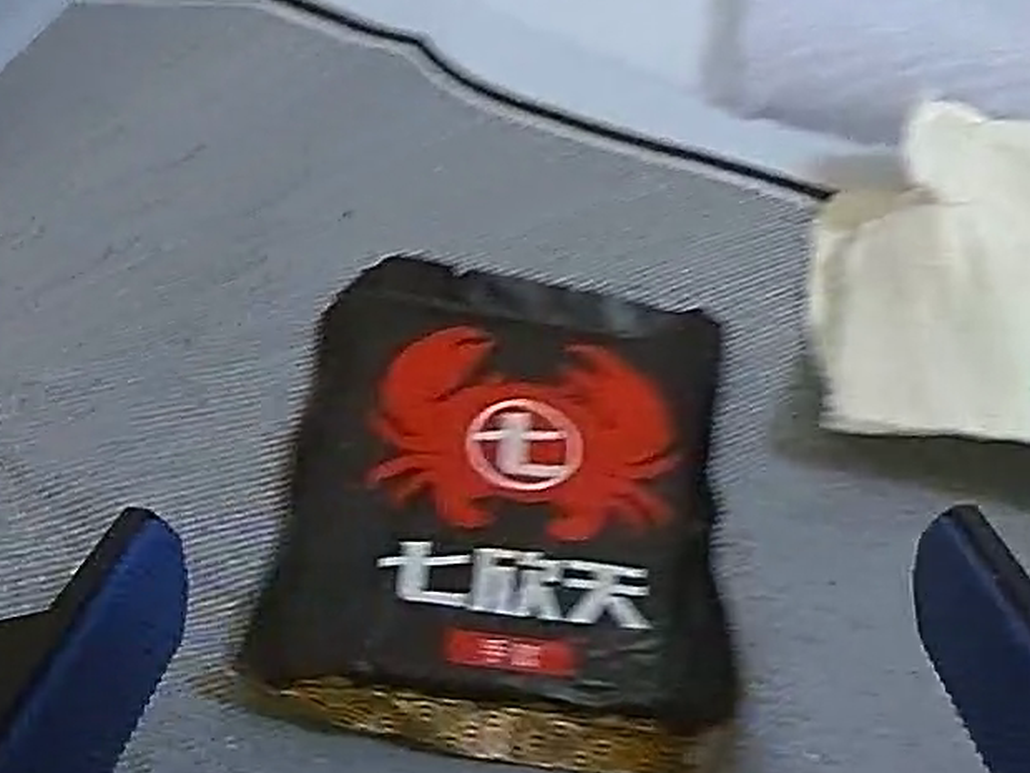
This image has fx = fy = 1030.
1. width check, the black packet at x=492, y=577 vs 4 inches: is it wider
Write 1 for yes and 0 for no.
0
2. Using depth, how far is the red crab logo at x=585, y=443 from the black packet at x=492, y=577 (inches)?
The red crab logo at x=585, y=443 and the black packet at x=492, y=577 are 1.1 inches apart.
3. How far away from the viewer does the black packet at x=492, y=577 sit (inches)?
The camera is separated from the black packet at x=492, y=577 by 5.4 inches.
